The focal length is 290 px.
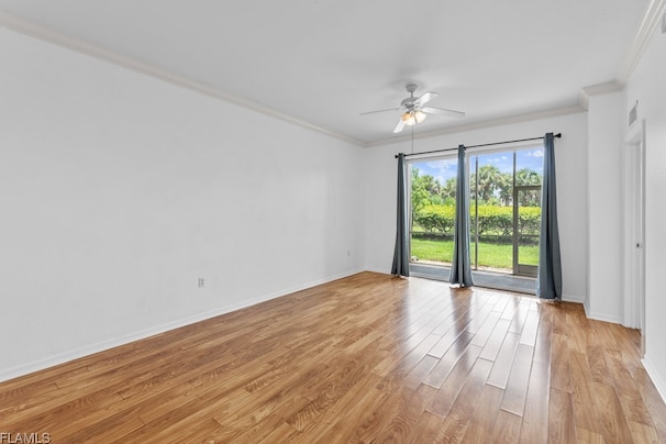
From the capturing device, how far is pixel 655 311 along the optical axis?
2.23 metres

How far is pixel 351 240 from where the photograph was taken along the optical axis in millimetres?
5892

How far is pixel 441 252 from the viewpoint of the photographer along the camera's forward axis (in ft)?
18.5

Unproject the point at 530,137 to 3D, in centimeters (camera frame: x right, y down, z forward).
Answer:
(295, -126, 443)

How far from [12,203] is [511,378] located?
4.00 meters

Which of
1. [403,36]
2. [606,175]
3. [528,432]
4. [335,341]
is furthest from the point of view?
[606,175]

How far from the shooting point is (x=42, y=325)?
2.30 metres

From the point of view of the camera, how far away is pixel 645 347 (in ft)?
8.08

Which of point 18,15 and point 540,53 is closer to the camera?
point 18,15

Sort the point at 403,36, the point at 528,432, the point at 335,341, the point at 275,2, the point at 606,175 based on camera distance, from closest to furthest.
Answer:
1. the point at 528,432
2. the point at 275,2
3. the point at 403,36
4. the point at 335,341
5. the point at 606,175

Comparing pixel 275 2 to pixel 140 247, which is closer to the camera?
pixel 275 2

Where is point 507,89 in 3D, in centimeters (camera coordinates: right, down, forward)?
(206, -157, 349)

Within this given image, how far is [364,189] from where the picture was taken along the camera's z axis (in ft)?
20.4

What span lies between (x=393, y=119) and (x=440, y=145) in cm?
122

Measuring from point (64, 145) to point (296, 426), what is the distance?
9.26ft

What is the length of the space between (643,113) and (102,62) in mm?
4786

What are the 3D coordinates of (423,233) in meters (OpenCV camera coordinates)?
(1.77, 0.22, 5.77)

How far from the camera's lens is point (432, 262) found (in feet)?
19.2

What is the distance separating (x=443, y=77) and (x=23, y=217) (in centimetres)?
399

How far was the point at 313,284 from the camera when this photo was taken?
497cm

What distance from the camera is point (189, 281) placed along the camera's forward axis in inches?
129

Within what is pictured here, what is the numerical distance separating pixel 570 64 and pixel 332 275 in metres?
4.26

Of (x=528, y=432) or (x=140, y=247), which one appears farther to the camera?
(x=140, y=247)
